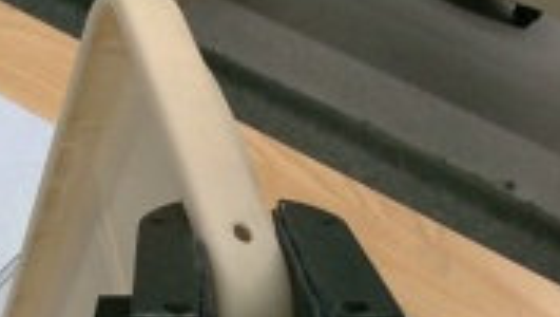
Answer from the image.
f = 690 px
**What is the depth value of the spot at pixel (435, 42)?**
~1814 millimeters

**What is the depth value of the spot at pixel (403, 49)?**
~1763 millimeters

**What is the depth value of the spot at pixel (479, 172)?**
~1500 millimeters

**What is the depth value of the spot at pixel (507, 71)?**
~1810 millimeters

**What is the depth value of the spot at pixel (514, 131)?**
~1632 millimeters

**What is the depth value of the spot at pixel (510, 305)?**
~396 millimeters

